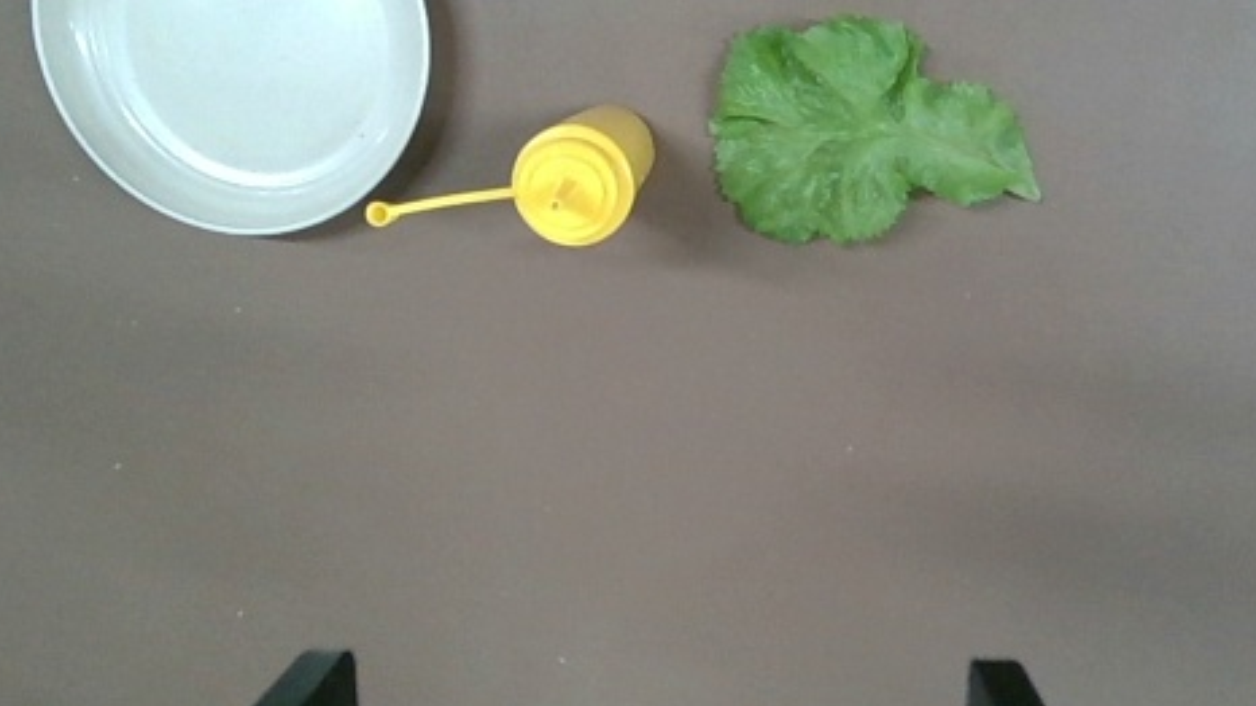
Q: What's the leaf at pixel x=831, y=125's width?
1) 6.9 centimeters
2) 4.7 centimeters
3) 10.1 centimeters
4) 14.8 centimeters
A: 4
